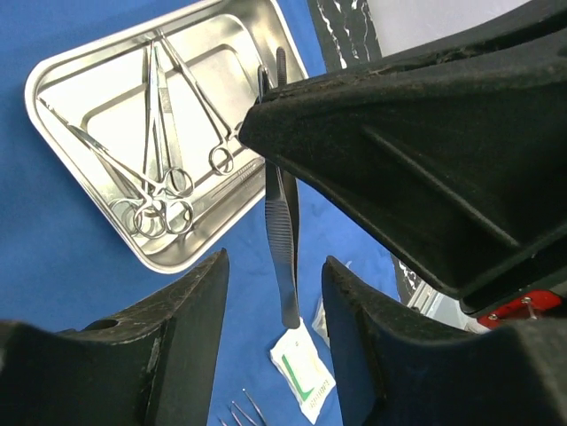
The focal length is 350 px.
(1) Identify whichever of the spot at (37, 79) and the spot at (112, 110) lies farther from the camera.
Solution: the spot at (112, 110)
(2) Depth reading at the spot at (305, 331) in mm? A rough figure will do.
Solution: ~402 mm
(3) Report the depth value at the spot at (462, 205). I need it in mm. A rough figure will do.
Solution: ~88 mm
(4) How far does the camera sit from the spot at (448, 244) in mm? A rough figure will do.
Solution: ~102 mm
(5) Give me the depth of the spot at (345, 307). I need it in mm. A rough figure will do.
Solution: ~91 mm
(6) What's the depth of the spot at (340, 84) in this frame in mm? A rough figure will do.
Solution: ~90 mm
